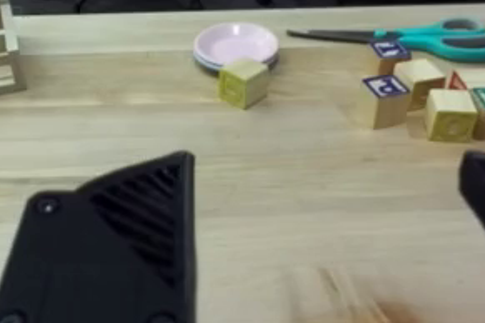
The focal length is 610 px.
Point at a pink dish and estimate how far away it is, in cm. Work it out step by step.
Location: (227, 42)
Edge pixels: (194, 44), (277, 44)
Size in pixels = 277 - 194 = 83 px
Physical size ≈ 7.9 cm
Depth = focal length · physical size / size in pixels = 610 · 7.9 / 83 = 58.1 cm
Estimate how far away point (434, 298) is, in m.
0.35
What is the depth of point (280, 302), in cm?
35.7
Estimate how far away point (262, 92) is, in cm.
52.1
